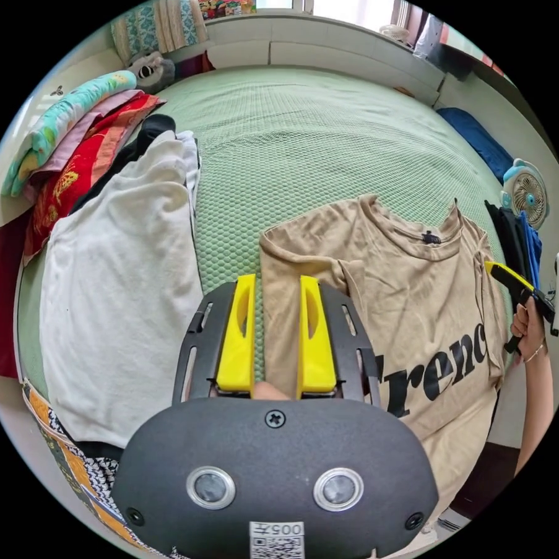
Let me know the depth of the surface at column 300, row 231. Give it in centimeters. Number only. 20
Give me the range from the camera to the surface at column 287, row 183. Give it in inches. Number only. 9
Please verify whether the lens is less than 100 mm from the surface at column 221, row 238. no
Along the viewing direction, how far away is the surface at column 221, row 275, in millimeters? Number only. 181
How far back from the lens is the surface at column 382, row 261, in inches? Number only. 8
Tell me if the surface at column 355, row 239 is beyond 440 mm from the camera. no
